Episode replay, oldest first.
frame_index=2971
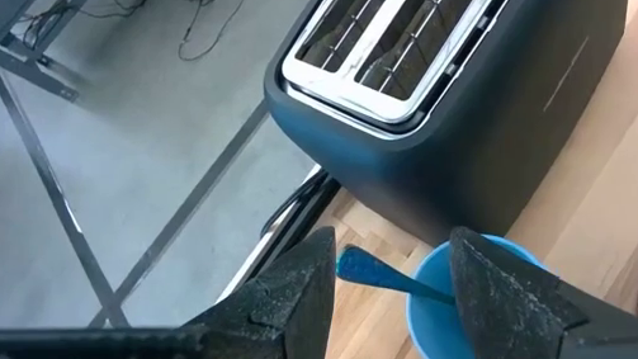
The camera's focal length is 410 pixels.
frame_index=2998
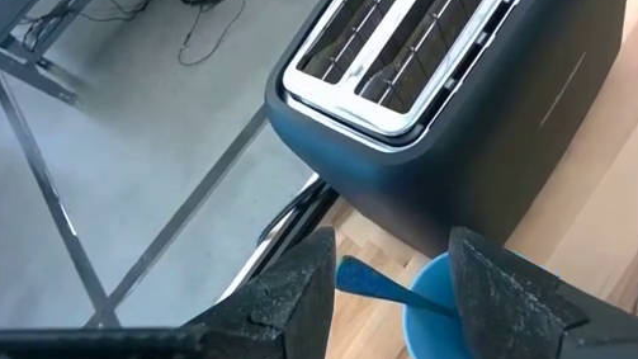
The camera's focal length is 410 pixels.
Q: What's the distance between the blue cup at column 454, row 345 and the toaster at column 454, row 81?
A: about 0.162 meters
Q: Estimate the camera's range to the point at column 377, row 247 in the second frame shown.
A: about 0.363 meters
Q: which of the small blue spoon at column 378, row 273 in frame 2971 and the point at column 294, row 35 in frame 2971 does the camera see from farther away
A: the point at column 294, row 35 in frame 2971
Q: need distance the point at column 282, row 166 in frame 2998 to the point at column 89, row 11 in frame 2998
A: about 2.220 meters
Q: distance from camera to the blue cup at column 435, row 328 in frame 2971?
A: about 0.232 meters
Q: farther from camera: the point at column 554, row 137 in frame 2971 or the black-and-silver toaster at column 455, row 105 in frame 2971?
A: the point at column 554, row 137 in frame 2971
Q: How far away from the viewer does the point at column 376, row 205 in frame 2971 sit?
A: about 0.295 meters
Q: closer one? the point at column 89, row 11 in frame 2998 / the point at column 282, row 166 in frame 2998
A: the point at column 282, row 166 in frame 2998
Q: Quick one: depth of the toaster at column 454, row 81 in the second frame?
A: about 0.186 meters
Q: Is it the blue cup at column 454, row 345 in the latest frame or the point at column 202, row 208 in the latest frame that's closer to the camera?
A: the blue cup at column 454, row 345 in the latest frame
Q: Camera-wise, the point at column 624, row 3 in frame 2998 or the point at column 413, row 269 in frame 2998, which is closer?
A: the point at column 624, row 3 in frame 2998
